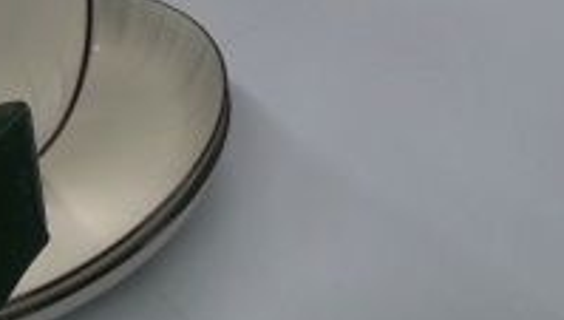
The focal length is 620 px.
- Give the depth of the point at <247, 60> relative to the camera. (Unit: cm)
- 30.8 centimetres
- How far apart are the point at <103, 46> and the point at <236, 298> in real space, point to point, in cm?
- 14.4 centimetres
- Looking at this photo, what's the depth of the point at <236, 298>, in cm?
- 21.1 centimetres
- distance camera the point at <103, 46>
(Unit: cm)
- 28.8 centimetres
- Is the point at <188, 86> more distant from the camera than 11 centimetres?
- Yes
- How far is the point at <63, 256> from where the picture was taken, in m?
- 0.215 metres
